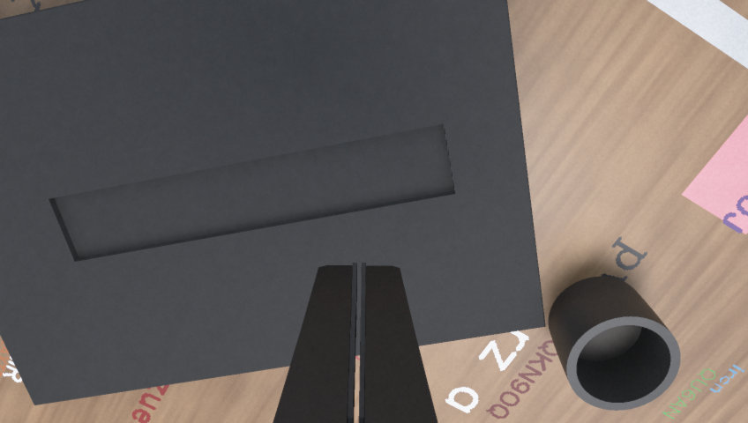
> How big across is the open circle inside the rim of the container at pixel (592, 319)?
3.2 centimetres
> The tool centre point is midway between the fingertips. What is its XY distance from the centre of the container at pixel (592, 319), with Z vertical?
10.7 centimetres
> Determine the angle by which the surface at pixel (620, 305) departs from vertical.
1 degree
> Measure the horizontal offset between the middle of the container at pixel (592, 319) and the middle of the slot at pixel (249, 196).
13.9 centimetres
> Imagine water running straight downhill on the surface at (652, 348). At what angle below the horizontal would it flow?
89 degrees
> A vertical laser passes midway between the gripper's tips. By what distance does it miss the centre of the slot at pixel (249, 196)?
4.2 centimetres
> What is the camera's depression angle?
69 degrees
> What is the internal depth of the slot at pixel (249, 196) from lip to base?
0.3 centimetres
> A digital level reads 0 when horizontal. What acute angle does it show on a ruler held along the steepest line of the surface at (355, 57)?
0 degrees
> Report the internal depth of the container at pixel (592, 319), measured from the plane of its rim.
2.4 centimetres
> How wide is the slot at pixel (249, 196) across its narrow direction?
2.4 centimetres
